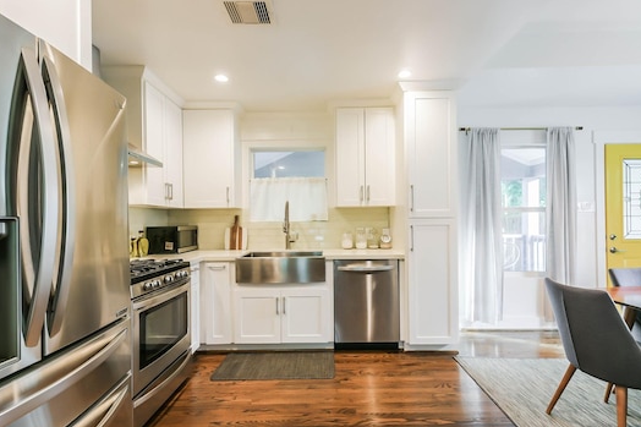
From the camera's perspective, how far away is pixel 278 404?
7.71 ft

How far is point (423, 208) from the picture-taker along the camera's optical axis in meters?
3.24

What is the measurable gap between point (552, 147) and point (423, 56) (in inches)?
93.2

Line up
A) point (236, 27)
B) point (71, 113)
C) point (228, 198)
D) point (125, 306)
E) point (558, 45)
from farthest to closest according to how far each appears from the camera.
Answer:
point (228, 198) → point (558, 45) → point (236, 27) → point (125, 306) → point (71, 113)

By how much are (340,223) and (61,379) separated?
3172mm

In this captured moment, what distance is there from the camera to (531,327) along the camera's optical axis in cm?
396

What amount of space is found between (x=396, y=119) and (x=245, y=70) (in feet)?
5.16

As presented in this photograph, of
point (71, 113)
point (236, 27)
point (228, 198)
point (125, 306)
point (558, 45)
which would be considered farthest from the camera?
point (228, 198)

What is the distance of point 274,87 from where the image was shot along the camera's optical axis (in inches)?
128

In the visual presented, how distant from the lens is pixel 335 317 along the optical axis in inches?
129

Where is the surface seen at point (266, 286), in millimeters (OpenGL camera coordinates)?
(-517, -701, -3273)

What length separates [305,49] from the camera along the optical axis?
2.52m

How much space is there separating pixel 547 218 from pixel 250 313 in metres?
3.50

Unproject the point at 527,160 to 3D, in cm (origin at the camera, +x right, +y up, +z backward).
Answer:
(250, 63, -414)

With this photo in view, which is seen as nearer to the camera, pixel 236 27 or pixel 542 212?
pixel 236 27

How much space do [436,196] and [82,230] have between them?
2.82 m

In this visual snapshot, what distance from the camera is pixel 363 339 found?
3.27 meters

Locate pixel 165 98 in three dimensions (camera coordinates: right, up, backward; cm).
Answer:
(-145, 107, -326)

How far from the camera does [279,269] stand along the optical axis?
10.6 ft

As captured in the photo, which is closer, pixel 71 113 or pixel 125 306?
pixel 71 113

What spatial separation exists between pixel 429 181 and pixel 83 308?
2.84m

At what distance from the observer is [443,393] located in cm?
247

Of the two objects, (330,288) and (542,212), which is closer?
(330,288)
